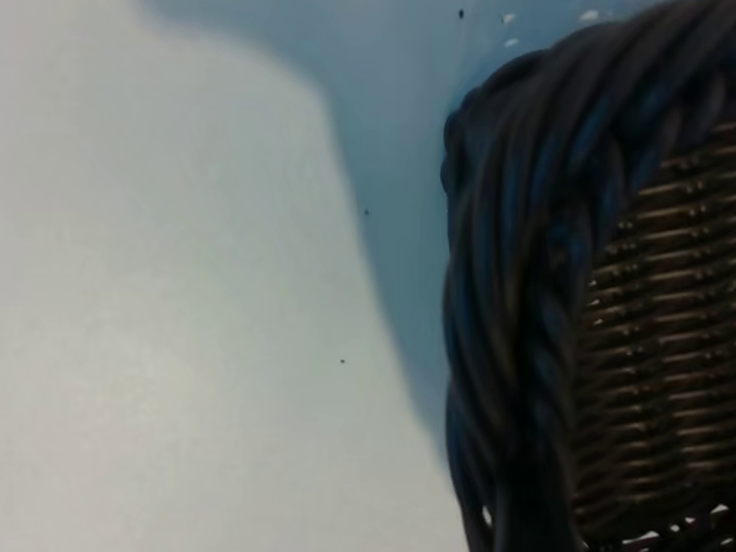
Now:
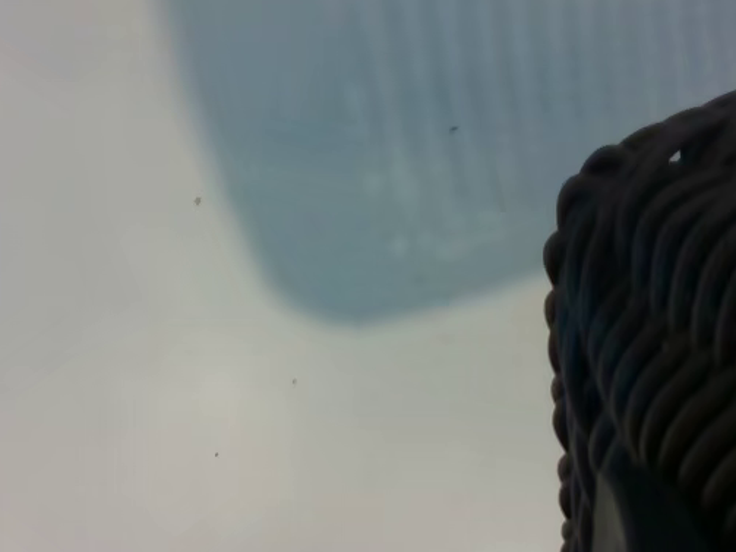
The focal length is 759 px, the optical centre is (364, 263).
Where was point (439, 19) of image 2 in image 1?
out of view
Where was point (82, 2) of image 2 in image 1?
out of view
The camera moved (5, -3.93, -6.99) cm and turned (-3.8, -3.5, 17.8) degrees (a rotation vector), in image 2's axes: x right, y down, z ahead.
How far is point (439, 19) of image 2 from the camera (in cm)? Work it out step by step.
In image 1: out of view, so can't triangulate
Estimated depth ≈ 16.0 cm
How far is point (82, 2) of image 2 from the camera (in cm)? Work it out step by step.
In image 1: out of view, so can't triangulate
Estimated depth ≈ 14.9 cm
